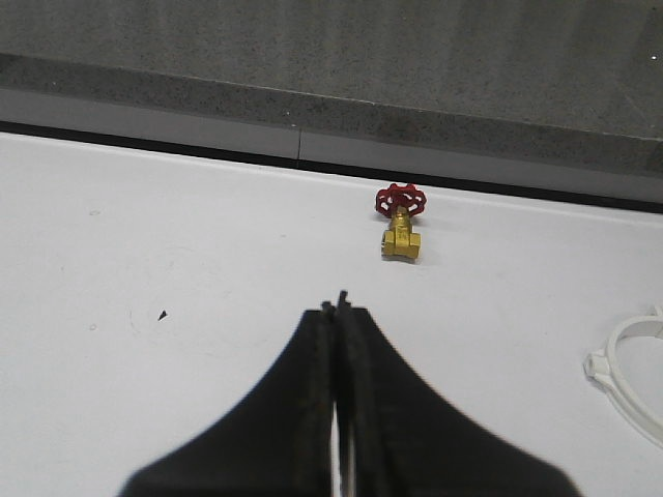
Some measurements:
Input: What is the Euclidean distance between the point at 185,340 and the point at 410,450 in meters? Roughly is fine. Return JSON.
Output: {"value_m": 0.36}
Input: If you measured straight from the point at 108,397 to the point at 310,268 with a ruler, what would you get in meters? Roughly is fine. Return JSON.
Output: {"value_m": 0.19}
Input: How far away from the viewer does the point at 9,110 sit in meters? Roughly is fine. Return JSON.
Output: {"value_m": 0.57}
Input: From the camera, how far is the point at 410,450 in meters? Roughly is fine. Return JSON.
Output: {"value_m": 0.06}
Input: please estimate depth for the point at 185,340
(Unit: meters) Roughly is fine. Return JSON.
Output: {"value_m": 0.40}
Input: Give me the depth of the point at 108,397. (Unit: meters) Roughly is fine. Return JSON.
Output: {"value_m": 0.36}
